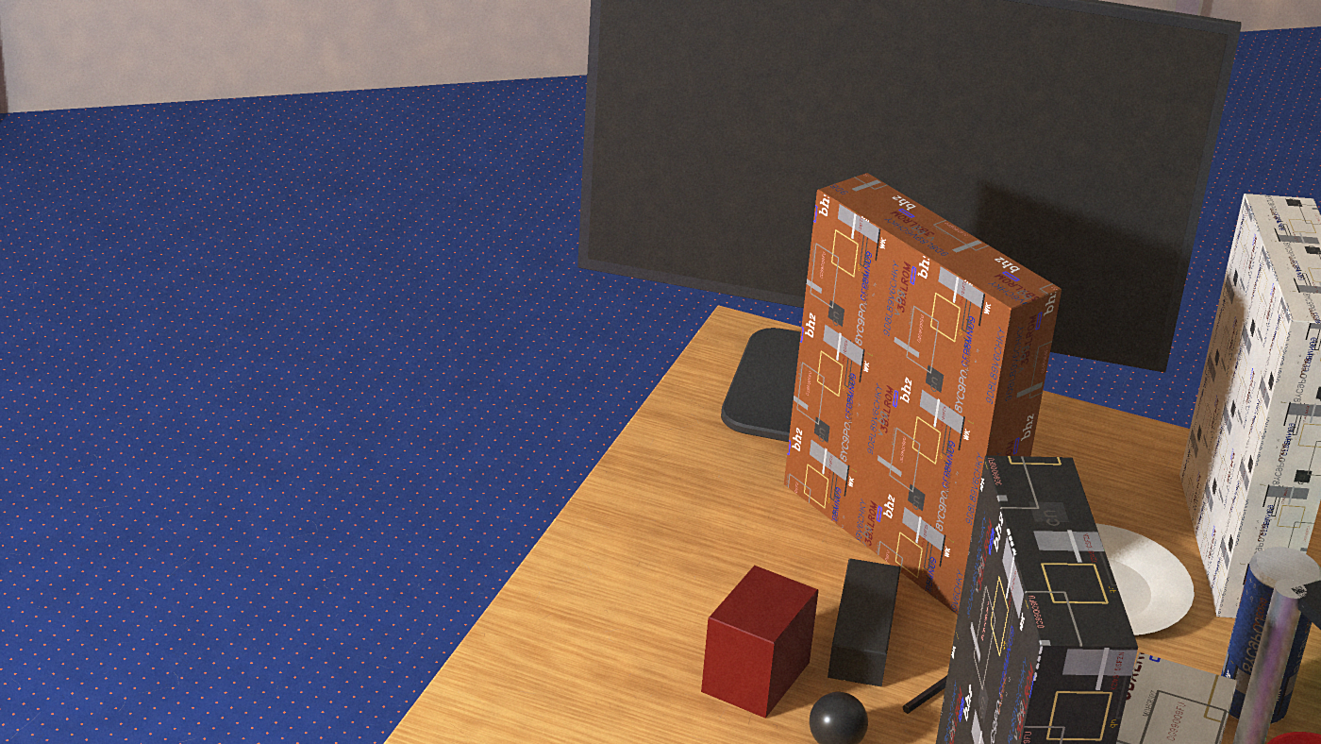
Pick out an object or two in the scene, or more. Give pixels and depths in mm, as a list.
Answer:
- monitor [918,109]: 1874 mm
- box [911,376]: 1749 mm

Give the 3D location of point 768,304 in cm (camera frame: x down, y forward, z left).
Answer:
(-10.0, 339.1, -16.1)

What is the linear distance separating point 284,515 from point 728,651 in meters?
1.330

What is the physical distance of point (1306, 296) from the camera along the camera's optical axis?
1.691 metres

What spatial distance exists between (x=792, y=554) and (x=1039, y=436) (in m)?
0.296

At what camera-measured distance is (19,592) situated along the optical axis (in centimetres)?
272.6

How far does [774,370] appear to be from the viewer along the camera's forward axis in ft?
6.750

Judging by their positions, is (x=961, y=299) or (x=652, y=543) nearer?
(x=961, y=299)

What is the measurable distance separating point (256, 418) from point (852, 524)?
138.5 cm

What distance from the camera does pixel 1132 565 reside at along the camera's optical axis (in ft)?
6.085

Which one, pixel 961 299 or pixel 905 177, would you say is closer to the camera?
pixel 961 299

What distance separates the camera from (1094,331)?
1.942 metres

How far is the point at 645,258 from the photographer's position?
2.011m

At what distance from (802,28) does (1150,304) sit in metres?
0.375

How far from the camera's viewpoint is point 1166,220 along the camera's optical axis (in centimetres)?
187.2

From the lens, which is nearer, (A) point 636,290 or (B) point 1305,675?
(B) point 1305,675

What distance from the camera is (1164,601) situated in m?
1.809

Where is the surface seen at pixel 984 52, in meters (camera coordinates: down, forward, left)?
(-0.257, 1.833, -0.261)
